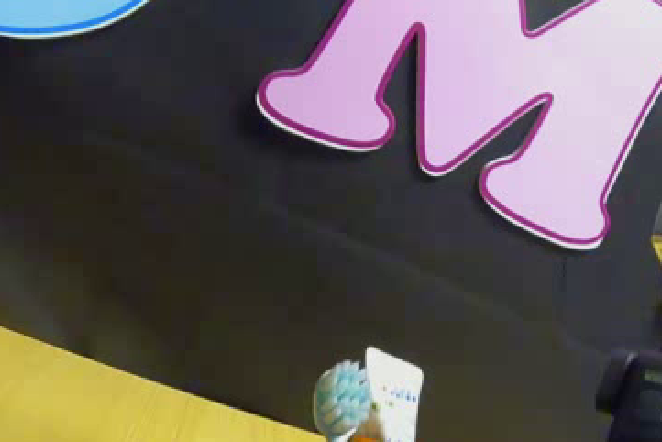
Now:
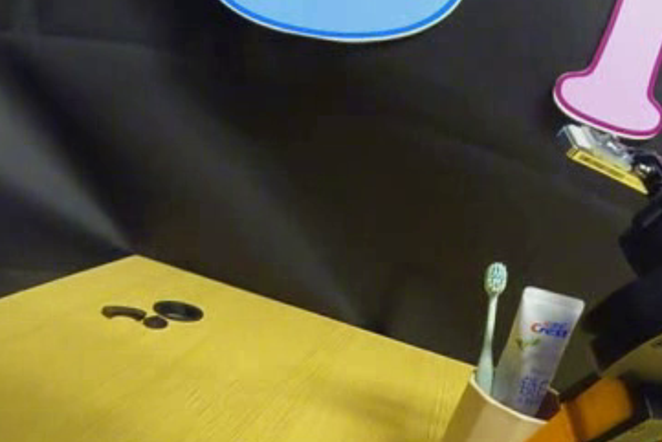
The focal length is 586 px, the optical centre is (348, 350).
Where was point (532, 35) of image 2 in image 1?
[245, 27]
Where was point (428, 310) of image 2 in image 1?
[130, 330]
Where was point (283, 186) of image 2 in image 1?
out of view
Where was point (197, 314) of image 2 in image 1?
out of view
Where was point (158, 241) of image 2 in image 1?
out of view
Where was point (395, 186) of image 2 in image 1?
[80, 199]
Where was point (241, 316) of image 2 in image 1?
out of view
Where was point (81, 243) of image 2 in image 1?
out of view
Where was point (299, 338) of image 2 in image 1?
out of view
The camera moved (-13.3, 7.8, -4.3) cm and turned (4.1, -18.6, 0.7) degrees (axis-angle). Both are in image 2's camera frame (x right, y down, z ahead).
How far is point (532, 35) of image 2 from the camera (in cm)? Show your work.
Match in image 1: (245, 27)
Lens distortion: too large to triangulate
Depth by eye ≈ 48.3 cm
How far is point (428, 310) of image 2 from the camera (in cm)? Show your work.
Match in image 1: (130, 330)
Lens distortion: too large to triangulate
Depth by eye ≈ 70.0 cm
